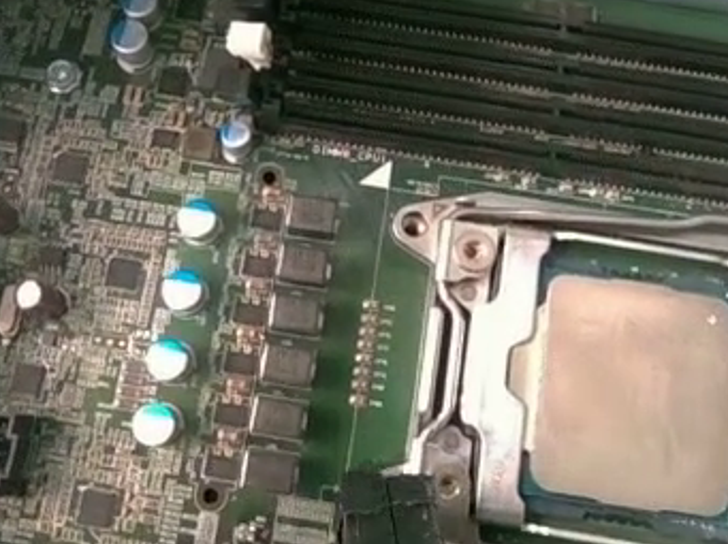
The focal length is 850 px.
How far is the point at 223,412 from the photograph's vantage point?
0.171 meters

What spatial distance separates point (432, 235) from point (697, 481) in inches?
2.72

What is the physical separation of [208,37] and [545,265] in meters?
0.090

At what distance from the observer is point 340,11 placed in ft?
0.613

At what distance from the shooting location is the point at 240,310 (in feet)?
0.574

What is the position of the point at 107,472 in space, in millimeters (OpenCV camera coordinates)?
(-50, 39, 169)

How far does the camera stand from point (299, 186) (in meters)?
0.181

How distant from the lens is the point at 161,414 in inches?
6.39

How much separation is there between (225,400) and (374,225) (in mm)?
47

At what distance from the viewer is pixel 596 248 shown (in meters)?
0.182

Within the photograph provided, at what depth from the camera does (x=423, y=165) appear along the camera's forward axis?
7.25 inches

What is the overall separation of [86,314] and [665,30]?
143 millimetres

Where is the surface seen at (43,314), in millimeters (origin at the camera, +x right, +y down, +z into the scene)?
(-64, 8, 167)

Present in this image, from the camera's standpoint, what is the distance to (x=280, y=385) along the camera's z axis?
169 millimetres

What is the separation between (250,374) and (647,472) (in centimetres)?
7.9

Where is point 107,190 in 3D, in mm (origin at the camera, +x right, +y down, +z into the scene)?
(-55, -17, 179)

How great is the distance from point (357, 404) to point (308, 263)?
30mm

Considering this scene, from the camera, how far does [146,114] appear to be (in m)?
0.183
